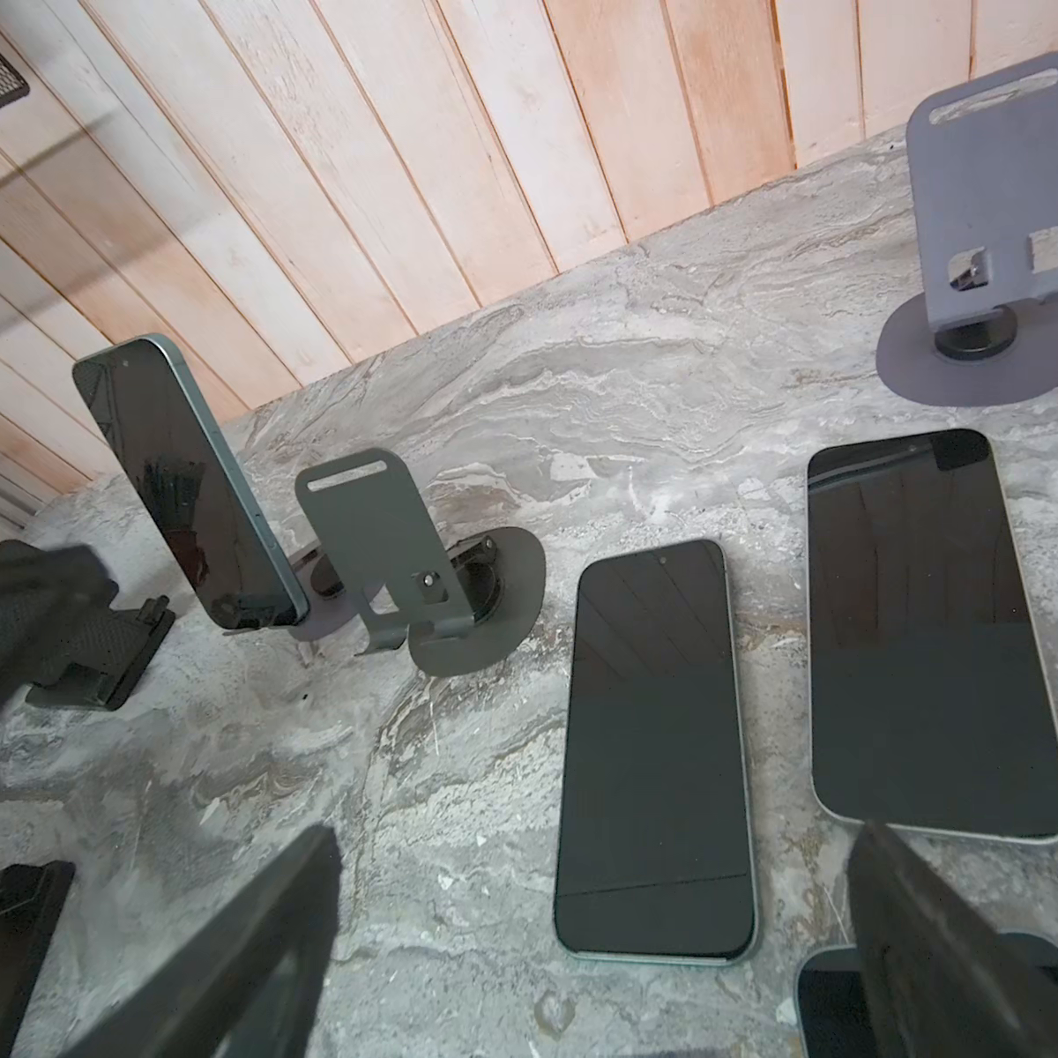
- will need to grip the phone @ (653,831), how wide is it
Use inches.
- That'd be about 2.8 in.
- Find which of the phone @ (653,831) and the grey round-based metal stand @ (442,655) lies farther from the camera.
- The grey round-based metal stand is more distant.
